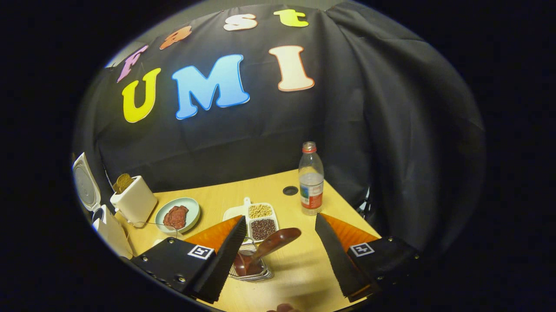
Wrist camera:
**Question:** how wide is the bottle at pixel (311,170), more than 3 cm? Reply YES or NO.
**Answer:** YES

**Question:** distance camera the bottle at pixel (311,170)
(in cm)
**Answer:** About 30.1 cm

